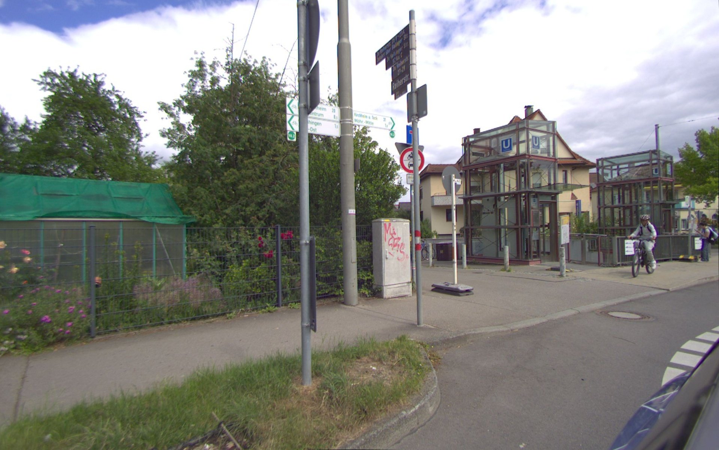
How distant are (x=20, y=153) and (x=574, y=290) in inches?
838

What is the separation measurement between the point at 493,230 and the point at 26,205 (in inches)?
540

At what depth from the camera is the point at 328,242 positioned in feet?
22.3

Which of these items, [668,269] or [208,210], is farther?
[668,269]

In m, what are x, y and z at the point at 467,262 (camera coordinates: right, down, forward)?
(4.12, 1.46, 13.51)

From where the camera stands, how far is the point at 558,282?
355 inches

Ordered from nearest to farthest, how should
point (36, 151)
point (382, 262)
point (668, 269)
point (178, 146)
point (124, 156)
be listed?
point (382, 262)
point (178, 146)
point (668, 269)
point (36, 151)
point (124, 156)

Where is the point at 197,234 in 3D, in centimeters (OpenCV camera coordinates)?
(-408, 33, 964)

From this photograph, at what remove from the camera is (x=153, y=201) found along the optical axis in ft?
28.4

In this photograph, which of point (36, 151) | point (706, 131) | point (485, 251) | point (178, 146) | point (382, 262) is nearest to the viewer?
point (382, 262)

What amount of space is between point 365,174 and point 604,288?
588 cm

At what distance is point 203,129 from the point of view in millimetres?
9111

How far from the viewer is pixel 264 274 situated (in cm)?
626

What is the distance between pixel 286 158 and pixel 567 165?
31.3 metres

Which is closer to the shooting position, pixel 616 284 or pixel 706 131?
pixel 616 284

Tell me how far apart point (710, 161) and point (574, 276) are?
34.4 metres

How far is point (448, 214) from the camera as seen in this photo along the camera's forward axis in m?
42.7

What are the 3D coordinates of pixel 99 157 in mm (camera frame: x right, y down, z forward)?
(-12037, -2857, 17502)

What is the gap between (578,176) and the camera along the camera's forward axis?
3454 cm

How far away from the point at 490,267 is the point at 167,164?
408 inches

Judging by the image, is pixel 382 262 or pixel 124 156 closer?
pixel 382 262

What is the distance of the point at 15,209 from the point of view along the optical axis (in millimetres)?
6667

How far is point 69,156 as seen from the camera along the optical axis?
1832 centimetres
